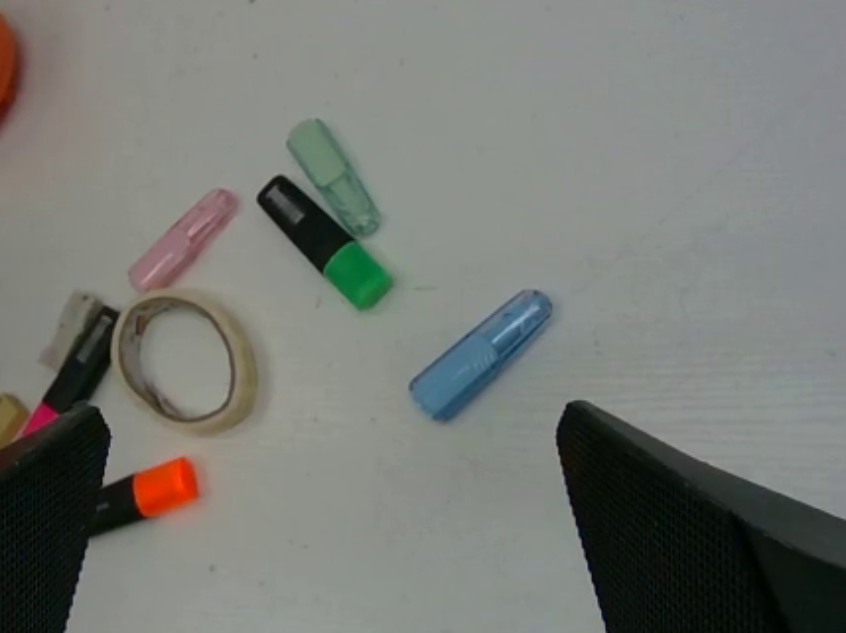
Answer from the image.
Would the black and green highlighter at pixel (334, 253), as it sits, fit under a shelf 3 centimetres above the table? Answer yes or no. Yes
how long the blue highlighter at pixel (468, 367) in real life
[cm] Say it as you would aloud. Eight centimetres
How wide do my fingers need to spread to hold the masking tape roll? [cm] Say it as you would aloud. Eight centimetres
